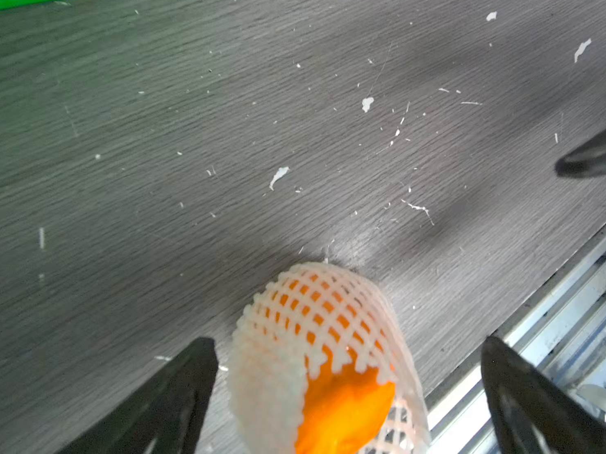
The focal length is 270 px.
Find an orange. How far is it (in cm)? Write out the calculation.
Position in the image: (345, 413)
Endpoints: (304, 404), (384, 420)
Span in pixels = √((384 - 304)² + (420 - 404)²) = 82 px
Actual span ≈ 3.2 cm
Depth = focal length · actual span / span in pixels = 270 · 3.2 / 82 = 10.5 cm
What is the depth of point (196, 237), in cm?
14.9
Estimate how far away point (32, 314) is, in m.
0.13
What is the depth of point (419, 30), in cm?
20.1
